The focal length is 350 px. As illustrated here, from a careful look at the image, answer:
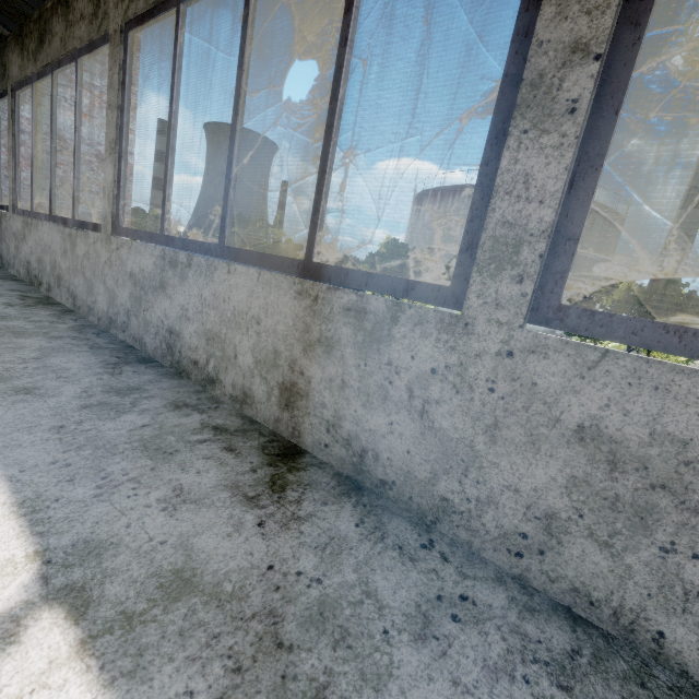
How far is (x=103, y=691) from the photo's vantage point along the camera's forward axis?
0.68 m

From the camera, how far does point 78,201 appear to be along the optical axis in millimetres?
3414

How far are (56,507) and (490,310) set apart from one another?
152 cm

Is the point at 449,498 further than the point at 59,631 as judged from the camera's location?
Yes

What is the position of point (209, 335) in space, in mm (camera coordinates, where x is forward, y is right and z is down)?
(2139, -859, -84)

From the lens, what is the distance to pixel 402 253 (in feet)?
77.2

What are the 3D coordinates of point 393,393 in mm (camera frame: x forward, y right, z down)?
(1404, 178, 178)

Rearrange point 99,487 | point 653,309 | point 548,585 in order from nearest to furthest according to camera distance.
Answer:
point 548,585 → point 99,487 → point 653,309

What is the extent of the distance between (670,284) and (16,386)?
25.4 metres

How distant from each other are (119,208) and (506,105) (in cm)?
293

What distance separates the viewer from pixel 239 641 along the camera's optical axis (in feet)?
2.66

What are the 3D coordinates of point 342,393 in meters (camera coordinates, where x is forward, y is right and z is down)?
(1.56, -0.03, 0.20)

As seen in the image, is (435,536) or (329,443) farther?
(329,443)

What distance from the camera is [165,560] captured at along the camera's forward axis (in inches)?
38.5

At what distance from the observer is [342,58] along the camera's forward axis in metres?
1.49

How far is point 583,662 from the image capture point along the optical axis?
0.92 metres

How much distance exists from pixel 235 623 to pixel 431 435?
0.83 metres

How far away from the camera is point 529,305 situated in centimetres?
111

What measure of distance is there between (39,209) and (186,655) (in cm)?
1300

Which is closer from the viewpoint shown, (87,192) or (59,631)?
(59,631)

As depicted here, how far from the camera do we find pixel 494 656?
89 centimetres

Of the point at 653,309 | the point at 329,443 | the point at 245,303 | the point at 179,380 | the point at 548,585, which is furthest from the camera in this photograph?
the point at 653,309

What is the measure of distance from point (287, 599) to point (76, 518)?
0.69 metres
